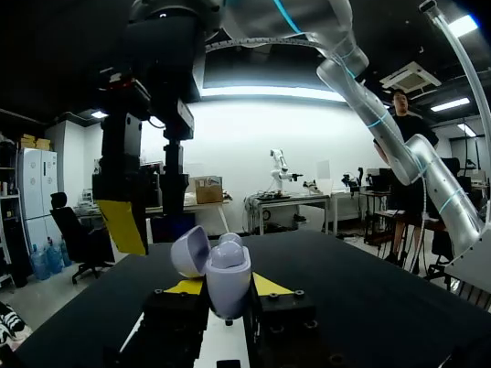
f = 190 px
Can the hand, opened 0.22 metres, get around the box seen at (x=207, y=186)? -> no
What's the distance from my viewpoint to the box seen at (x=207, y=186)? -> 2.46 metres
